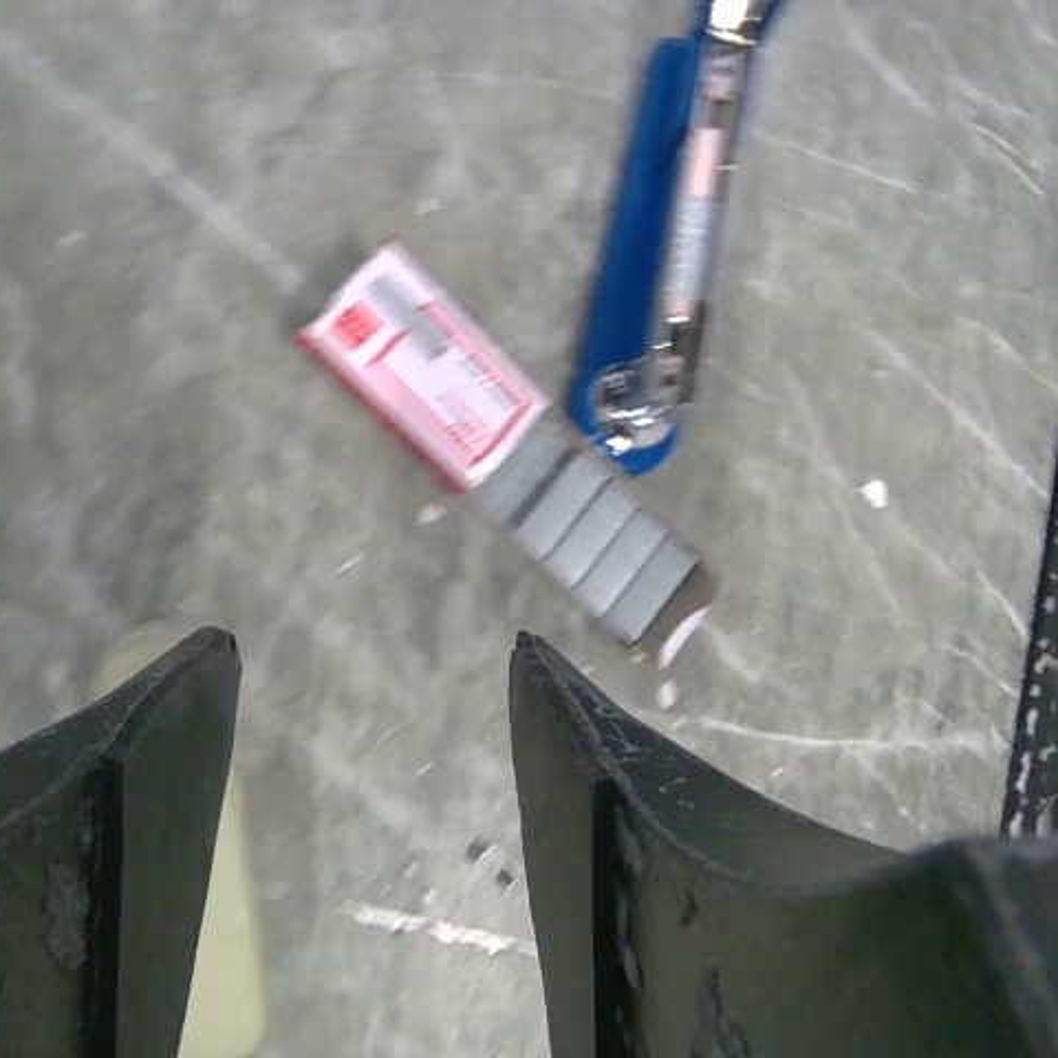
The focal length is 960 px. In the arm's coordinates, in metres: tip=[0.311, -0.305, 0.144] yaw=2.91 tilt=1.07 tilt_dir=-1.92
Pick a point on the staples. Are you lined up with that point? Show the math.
Staples: at (602, 541)
Where the gripper would land if lowered straight down: (290, 667)
Offset right in the image ≈ 0.094 m
Offset up in the image ≈ 0.040 m
Image right, in the arm's axes = (cos(yaw), sin(yaw)) = (cos(2.91), sin(2.91)) = (-0.973, 0.230)
Image up, in the arm's axes = (-sin(yaw), cos(yaw)) = (-0.230, -0.973)
Move = offset right × image right + offset up × image up = 0.094 × (-0.973, 0.230) + 0.040 × (-0.230, -0.973) = (-0.101, -0.017) m
Target = tip + move = (0.311, -0.305) + (-0.101, -0.017) = (0.210, -0.322) m
Length of the move = √((-0.101)² + (-0.017)²) = 0.102 m
Lined up (within 0.02 m)? 0.102 ≥ 0.02, so no
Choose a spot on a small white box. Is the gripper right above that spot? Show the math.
Small white box: at (415, 391)
Where the gripper would land if lowered straight down: (290, 667)
Offset right in the image ≈ 0.031 m
Offset up in the image ≈ 0.078 m
Image right, in the arm's axes = (cos(yaw), sin(yaw)) = (cos(2.91), sin(2.91)) = (-0.973, 0.230)
Image up, in the arm's axes = (-sin(yaw), cos(yaw)) = (-0.230, -0.973)
Move = offset right × image right + offset up × image up = 0.031 × (-0.973, 0.230) + 0.078 × (-0.230, -0.973) = (-0.048, -0.069) m
Target = tip + move = (0.311, -0.305) + (-0.048, -0.069) = (0.263, -0.374) m
Length of the move = √((-0.048)² + (-0.069)²) = 0.084 m
Lined up (within 0.02 m)? 0.084 ≥ 0.02, so no
